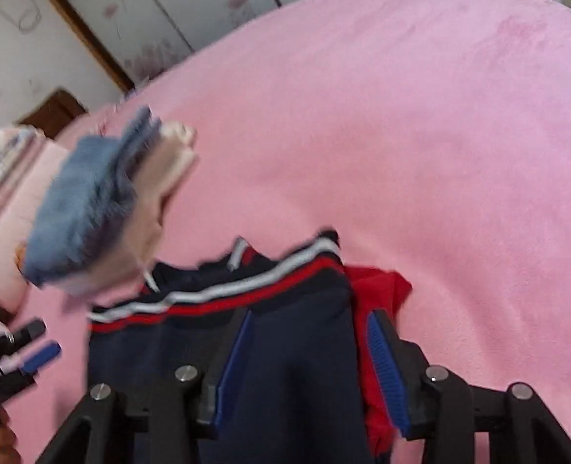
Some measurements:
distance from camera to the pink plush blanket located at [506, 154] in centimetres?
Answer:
19.0
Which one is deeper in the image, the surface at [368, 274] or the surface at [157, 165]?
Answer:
surface at [157, 165]
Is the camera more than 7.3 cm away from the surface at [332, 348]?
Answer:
yep
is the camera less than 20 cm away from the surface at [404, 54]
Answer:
nope
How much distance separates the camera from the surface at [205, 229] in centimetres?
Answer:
32.6
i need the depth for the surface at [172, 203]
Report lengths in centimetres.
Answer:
40.8
